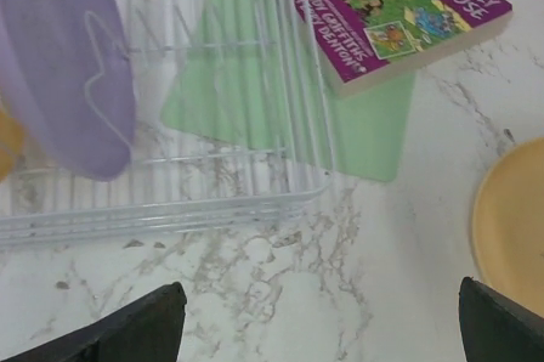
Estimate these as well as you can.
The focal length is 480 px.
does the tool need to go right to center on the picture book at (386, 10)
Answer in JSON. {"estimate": true}
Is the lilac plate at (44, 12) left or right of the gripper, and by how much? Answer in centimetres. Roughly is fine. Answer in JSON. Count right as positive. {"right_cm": -17}
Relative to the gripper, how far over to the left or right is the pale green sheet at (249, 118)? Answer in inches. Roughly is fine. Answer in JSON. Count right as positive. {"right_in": -3}
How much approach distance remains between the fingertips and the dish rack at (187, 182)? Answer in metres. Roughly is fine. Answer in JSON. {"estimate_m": 0.21}
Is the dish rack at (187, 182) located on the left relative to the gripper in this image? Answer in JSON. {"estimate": true}
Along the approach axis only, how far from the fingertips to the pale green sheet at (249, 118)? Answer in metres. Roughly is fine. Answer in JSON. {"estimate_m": 0.28}
